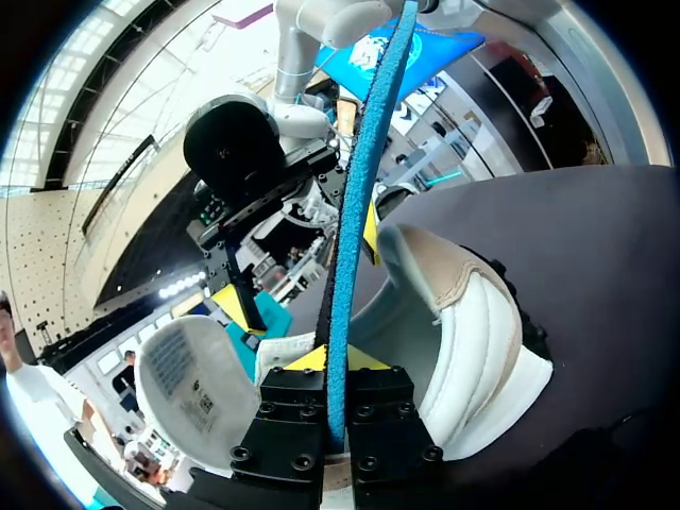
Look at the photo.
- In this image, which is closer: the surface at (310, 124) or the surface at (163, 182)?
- The surface at (310, 124)
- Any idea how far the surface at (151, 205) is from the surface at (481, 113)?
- 661 centimetres
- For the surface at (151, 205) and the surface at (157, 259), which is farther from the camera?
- The surface at (157, 259)
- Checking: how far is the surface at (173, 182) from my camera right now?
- 431 centimetres
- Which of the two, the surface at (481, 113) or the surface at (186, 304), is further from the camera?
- The surface at (186, 304)
